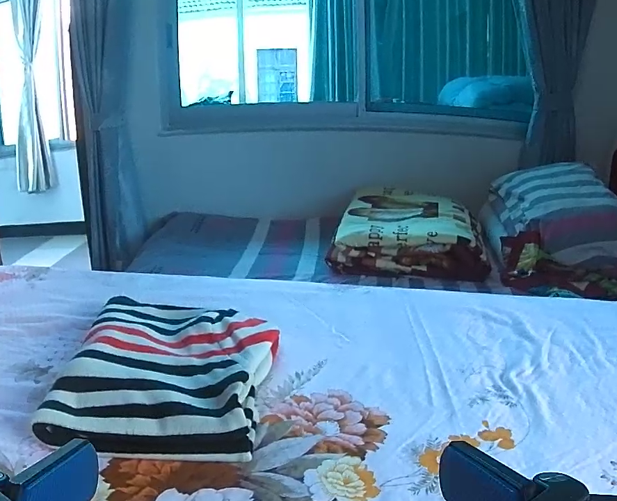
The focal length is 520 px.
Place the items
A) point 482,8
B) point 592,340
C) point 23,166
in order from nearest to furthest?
1. point 592,340
2. point 482,8
3. point 23,166

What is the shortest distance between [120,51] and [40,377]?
1.85 meters

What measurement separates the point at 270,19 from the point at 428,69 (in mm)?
744

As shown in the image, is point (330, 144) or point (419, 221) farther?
point (330, 144)

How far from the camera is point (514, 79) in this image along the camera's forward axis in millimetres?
2163

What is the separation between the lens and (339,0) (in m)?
2.12

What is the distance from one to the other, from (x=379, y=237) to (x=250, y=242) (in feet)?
1.83

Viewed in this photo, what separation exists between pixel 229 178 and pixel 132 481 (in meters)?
1.94

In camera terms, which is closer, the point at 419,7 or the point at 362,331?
the point at 362,331

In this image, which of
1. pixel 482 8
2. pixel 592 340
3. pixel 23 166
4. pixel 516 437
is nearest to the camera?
pixel 516 437

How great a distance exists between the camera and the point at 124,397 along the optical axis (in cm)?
40.2

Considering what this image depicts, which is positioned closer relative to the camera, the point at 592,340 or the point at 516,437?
the point at 516,437

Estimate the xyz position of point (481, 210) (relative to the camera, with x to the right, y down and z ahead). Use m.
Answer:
(0.747, -0.187, 2.148)

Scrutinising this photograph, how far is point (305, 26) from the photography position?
7.250 ft

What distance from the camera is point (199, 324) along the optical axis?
0.55 m

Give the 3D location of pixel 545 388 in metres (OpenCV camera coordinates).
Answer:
(0.250, 0.137, 0.485)

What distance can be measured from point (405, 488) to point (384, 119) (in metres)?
1.96

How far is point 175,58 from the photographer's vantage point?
2134 millimetres

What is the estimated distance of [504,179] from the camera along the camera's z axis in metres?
2.01

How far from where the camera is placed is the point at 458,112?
2.16 metres

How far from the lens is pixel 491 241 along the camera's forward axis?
186.2 cm

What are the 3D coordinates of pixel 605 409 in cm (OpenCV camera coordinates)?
(30.6, 15.0, 44.3)

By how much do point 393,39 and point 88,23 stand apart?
1.31 m
